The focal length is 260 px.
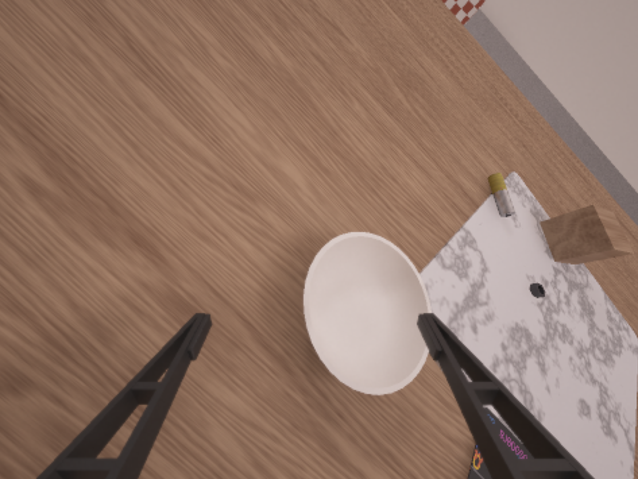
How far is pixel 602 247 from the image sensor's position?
287mm

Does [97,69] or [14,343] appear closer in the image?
[14,343]

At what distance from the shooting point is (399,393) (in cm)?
17.3

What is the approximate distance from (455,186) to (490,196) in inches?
2.18

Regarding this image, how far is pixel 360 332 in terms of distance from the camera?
0.167 m

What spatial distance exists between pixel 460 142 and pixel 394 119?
0.105 m

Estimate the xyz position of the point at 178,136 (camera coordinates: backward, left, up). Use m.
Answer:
(-0.161, 0.088, 0.064)

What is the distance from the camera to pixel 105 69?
0.153 meters

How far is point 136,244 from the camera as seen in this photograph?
132mm

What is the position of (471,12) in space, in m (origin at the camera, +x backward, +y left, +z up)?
(-1.083, -0.631, 0.941)

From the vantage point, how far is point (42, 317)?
4.25 inches

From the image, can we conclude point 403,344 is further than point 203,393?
Yes

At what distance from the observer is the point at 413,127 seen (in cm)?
28.6

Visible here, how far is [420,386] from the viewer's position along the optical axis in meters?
0.182

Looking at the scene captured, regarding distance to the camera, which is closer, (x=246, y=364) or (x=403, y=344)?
(x=246, y=364)

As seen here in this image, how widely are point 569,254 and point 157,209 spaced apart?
41.4cm

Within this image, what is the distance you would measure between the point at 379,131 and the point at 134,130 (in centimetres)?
20.3
